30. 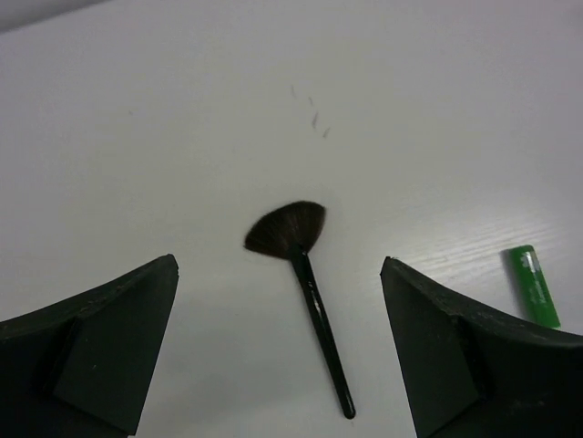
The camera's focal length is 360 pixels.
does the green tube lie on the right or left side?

Right

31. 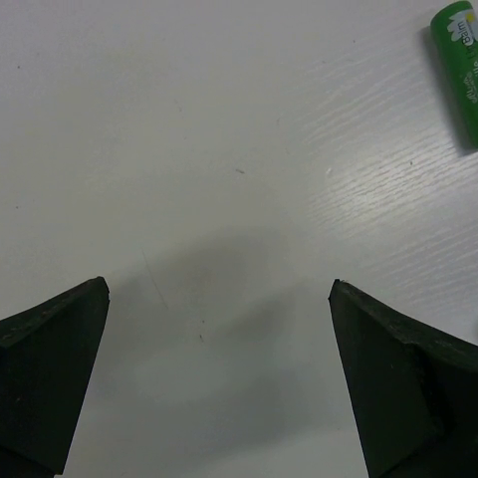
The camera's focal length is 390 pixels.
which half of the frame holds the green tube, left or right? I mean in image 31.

Right

